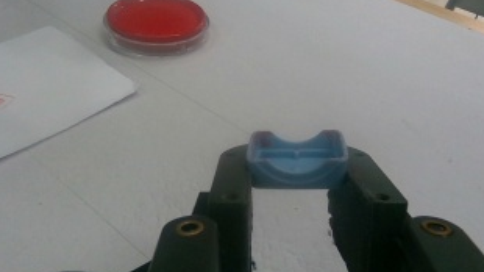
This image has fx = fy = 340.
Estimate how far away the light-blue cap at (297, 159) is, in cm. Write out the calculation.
Real size ≈ 1.1 cm
Edge pixels: (297, 143), (297, 188)
Size in the image = 188 − 143 = 45 px
Depth = focal length × real size / size in the image = 340 × 1.1 / 45 = 8.3 cm
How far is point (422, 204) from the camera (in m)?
0.188
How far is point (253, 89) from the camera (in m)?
0.239
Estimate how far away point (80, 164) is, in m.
0.175
